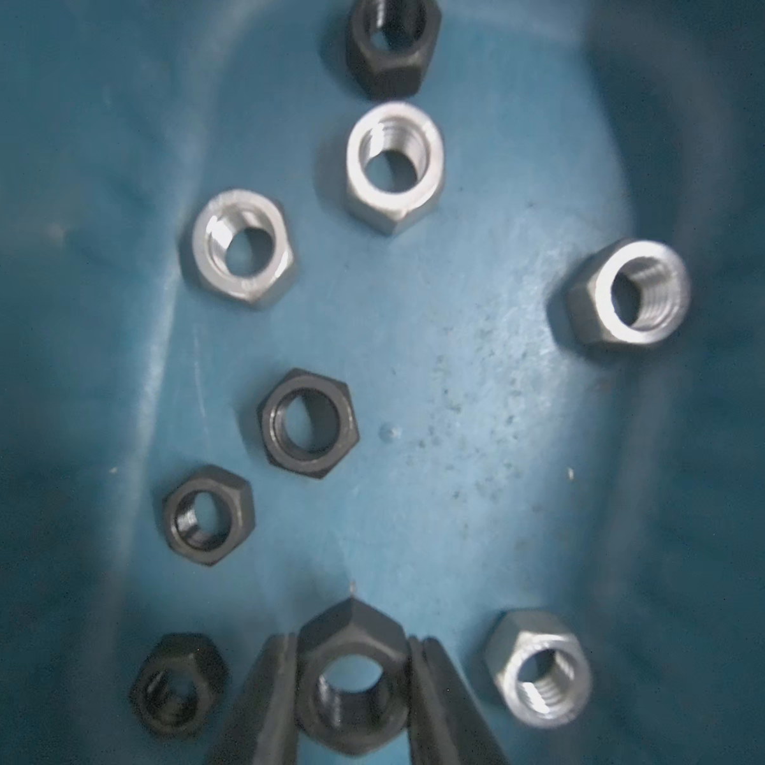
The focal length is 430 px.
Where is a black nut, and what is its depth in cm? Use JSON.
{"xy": [174, 710], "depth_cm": 11.3}
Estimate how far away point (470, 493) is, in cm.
11.7
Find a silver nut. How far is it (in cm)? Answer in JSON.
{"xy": [535, 655], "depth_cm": 11.6}
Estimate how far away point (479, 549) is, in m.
0.118
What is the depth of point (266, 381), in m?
0.116
